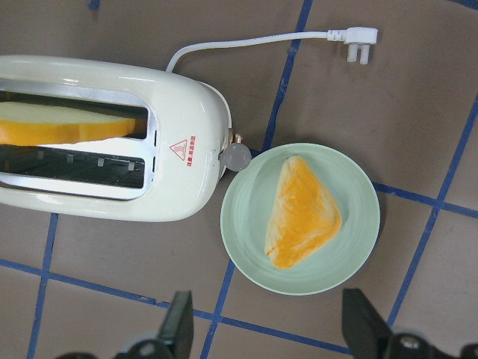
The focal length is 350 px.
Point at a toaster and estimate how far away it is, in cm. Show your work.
Position in the image: (158, 175)
Edge pixels: (103, 218), (119, 64)
Size in pixels = sqrt((119 - 103)^2 + (218 - 64)^2) = 155 px
Real size ≈ 13.0 cm
Distance = focal length * real size / size in pixels = 350 * 13.0 / 155 = 29.4 cm
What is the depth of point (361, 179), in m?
0.426
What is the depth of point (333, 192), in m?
0.445
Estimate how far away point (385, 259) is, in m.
0.467
